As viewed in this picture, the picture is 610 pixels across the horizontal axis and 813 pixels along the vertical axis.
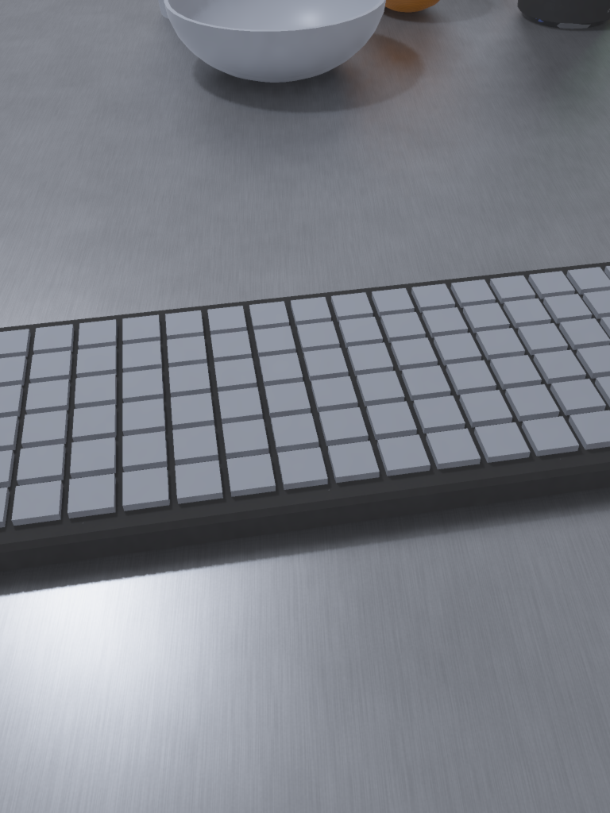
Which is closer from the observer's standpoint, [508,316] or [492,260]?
[508,316]

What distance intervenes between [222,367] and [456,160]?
0.253 metres

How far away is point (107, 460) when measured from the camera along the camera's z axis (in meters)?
0.307

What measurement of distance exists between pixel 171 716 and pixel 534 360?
0.665 ft

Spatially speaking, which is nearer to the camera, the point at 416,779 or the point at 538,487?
the point at 416,779

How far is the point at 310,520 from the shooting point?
0.298 meters

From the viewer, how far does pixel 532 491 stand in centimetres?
30.7

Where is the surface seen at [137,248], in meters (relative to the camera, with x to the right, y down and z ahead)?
(-0.090, -0.085, 0.446)

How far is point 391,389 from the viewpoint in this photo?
333 millimetres

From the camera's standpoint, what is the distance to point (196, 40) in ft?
1.872

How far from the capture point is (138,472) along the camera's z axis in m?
0.302

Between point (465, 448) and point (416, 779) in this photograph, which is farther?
point (465, 448)

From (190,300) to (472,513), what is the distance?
18.2 centimetres

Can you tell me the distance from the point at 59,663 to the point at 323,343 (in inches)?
6.54

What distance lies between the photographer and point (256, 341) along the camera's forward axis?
1.173 feet

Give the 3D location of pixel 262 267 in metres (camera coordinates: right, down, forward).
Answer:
(-0.022, -0.072, 0.431)

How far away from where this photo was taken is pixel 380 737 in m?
0.245
